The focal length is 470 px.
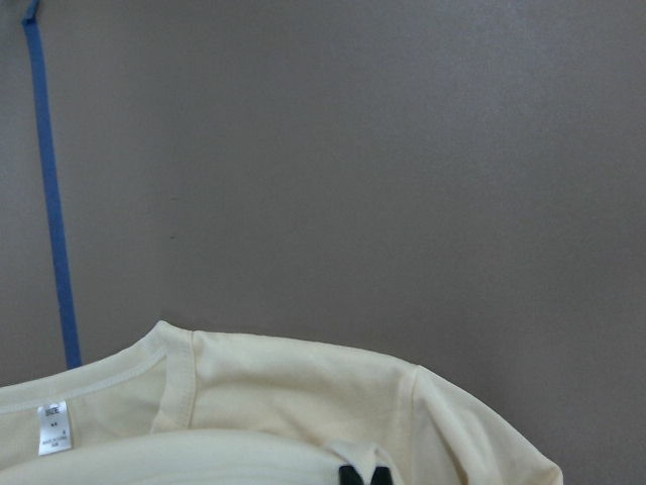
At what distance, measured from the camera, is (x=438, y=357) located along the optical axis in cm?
22.2

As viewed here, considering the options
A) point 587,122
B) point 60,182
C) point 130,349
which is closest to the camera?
point 587,122

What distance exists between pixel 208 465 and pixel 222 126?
17.1 cm

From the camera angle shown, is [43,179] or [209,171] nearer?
[209,171]

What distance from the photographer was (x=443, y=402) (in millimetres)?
217

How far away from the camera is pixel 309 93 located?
250mm

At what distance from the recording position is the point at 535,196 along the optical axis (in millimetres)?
219

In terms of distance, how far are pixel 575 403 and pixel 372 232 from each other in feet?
0.39

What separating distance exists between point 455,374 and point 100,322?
0.644 feet

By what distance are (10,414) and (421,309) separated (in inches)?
9.71

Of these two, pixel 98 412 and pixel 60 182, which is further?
pixel 60 182

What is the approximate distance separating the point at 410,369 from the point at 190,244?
0.442ft

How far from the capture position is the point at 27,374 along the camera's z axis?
0.28m

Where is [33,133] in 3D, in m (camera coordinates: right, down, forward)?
(-0.181, -0.067, 0.290)

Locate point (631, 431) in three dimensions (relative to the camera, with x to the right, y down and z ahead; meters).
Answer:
(0.133, 0.083, 0.201)

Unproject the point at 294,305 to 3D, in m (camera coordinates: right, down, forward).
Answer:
(-0.016, 0.033, 0.241)

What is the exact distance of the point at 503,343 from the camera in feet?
0.71

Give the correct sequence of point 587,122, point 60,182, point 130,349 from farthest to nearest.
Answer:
point 60,182 → point 130,349 → point 587,122

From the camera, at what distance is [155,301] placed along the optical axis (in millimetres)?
260

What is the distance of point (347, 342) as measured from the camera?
0.764 ft

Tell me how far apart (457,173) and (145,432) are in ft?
0.70

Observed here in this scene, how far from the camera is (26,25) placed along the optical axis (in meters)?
0.30

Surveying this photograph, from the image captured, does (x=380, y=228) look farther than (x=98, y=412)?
No
